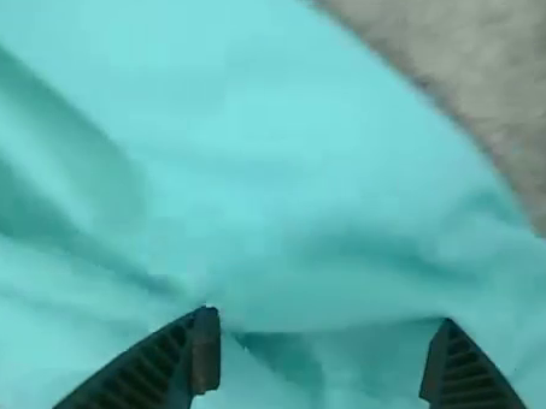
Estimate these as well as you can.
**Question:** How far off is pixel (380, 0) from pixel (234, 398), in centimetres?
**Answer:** 11.4 centimetres

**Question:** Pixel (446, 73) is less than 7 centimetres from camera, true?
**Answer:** No

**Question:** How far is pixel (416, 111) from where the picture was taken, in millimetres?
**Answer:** 133 millimetres

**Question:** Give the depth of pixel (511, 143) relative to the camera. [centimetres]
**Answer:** 14.9 centimetres

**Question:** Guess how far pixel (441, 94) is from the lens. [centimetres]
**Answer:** 14.3 centimetres

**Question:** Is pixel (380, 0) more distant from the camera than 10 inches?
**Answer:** No

